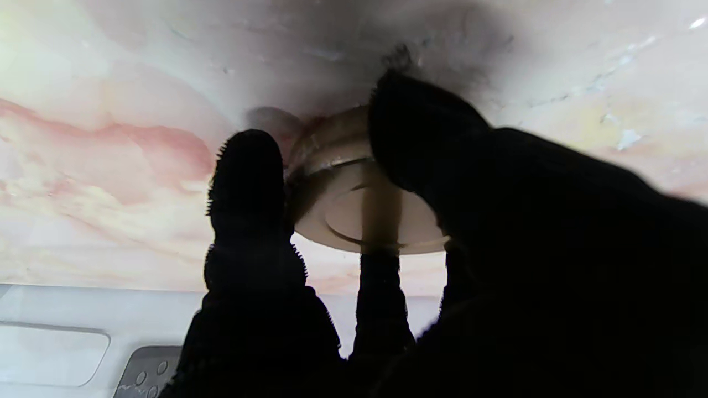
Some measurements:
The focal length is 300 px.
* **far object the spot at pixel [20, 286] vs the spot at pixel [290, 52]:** spot at pixel [20, 286]
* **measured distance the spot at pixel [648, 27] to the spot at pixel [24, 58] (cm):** 15
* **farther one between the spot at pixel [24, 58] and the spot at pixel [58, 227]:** spot at pixel [58, 227]
